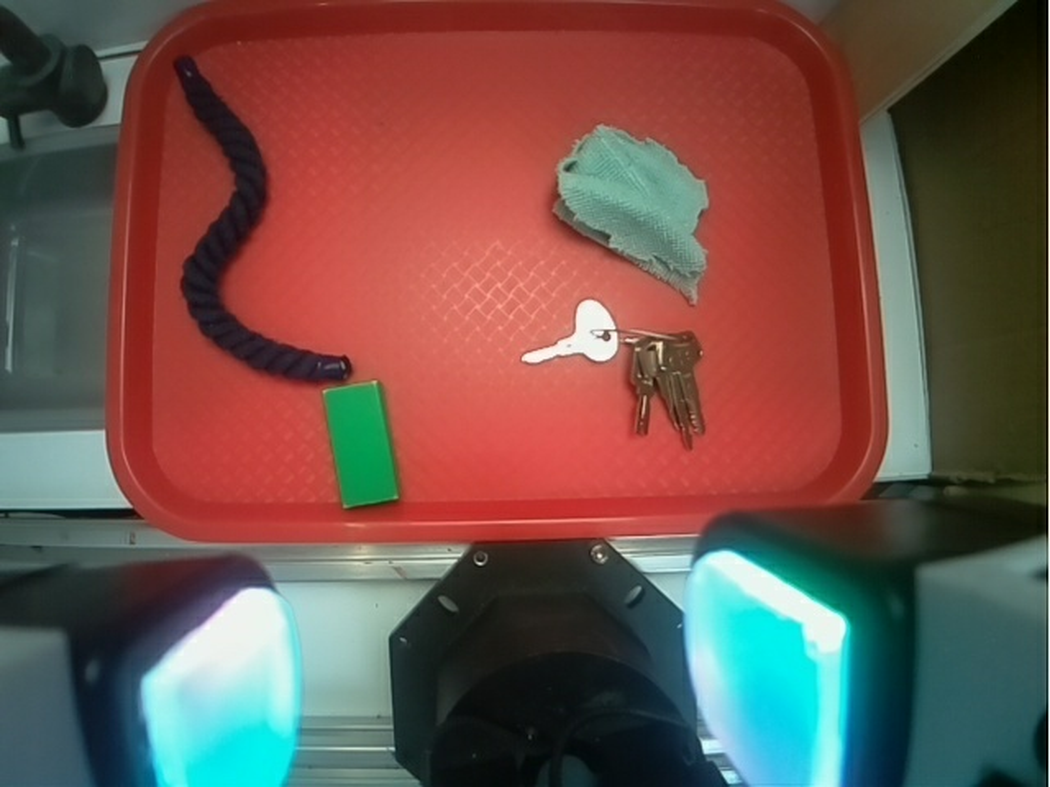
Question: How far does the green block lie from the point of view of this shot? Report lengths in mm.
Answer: 281mm

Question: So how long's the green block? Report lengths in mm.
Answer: 62mm

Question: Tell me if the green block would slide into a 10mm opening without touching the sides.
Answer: no

